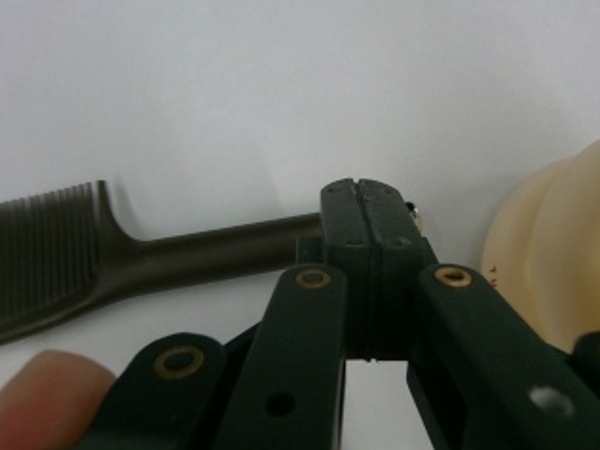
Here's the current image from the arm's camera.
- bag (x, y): Not in the image
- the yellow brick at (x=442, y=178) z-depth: Not in the image
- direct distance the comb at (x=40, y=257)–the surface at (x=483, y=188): 17.4 centimetres
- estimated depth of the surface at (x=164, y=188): 16.5 centimetres
